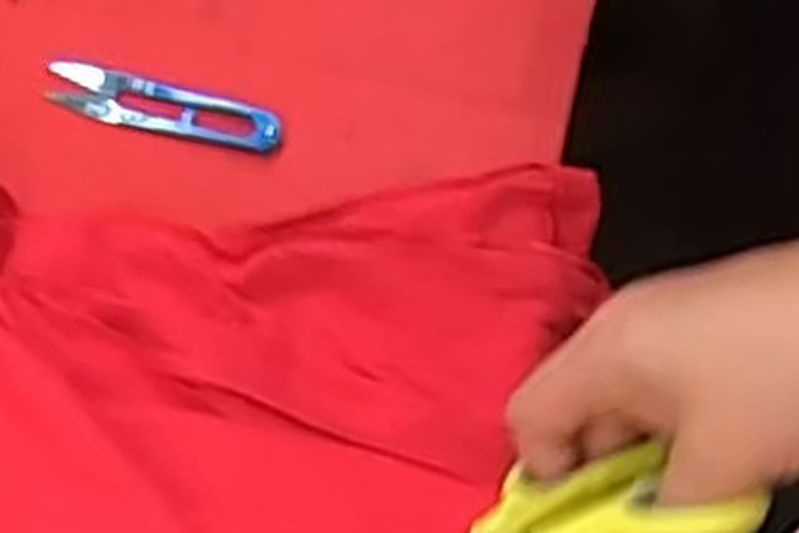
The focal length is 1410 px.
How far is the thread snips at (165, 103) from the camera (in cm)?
62.0
